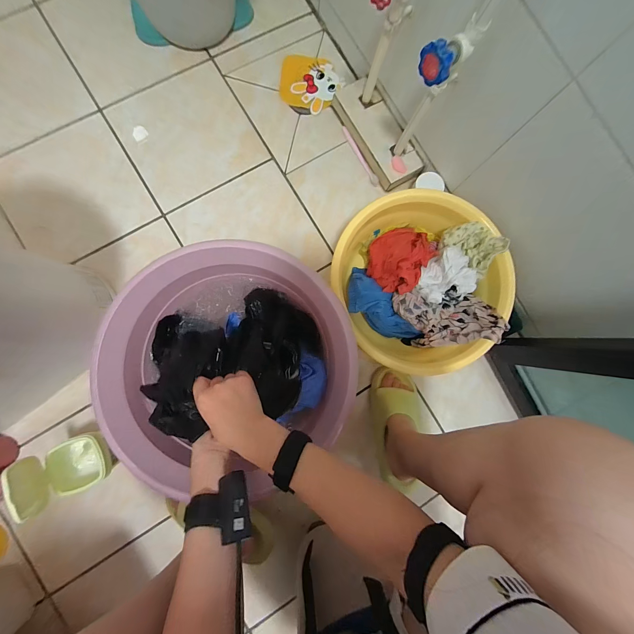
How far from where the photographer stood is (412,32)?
1.999ft

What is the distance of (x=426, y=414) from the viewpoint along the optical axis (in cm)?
68.5

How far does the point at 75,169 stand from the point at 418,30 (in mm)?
842

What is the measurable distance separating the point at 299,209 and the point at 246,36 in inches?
19.51

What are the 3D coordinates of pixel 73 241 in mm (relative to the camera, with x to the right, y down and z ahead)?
(-578, -179, 667)

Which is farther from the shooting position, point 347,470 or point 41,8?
point 41,8

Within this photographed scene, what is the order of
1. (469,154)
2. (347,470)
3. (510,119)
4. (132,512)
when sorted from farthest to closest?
(132,512) > (469,154) > (510,119) > (347,470)

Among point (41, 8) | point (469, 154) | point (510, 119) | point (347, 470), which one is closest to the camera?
point (347, 470)

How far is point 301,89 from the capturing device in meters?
0.746

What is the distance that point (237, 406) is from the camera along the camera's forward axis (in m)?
0.364

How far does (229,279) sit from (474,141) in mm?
567

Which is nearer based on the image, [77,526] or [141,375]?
[141,375]

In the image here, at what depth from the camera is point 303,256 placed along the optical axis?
703mm

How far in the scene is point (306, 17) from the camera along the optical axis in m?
0.760

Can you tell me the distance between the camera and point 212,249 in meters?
0.511

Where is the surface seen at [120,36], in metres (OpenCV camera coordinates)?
(-0.494, -0.707, 0.709)

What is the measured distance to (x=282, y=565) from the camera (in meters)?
0.670

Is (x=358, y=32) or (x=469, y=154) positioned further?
(x=358, y=32)

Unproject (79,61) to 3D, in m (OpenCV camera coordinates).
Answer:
(-0.589, -0.634, 0.697)

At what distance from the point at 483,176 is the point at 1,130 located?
3.638 ft

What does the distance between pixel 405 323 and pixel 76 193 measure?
844 mm

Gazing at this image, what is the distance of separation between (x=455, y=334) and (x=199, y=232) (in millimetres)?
644

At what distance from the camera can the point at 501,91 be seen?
0.471 m
